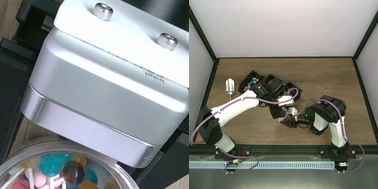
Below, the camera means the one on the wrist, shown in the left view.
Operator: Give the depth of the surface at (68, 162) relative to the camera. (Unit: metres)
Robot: 0.184 m
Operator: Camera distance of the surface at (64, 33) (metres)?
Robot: 0.104 m
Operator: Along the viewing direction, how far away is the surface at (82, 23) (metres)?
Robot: 0.102 m
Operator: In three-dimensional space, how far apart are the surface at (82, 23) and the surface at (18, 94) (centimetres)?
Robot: 5.5 cm
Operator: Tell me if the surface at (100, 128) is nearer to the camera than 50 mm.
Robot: No
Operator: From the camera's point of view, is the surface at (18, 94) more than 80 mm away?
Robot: Yes
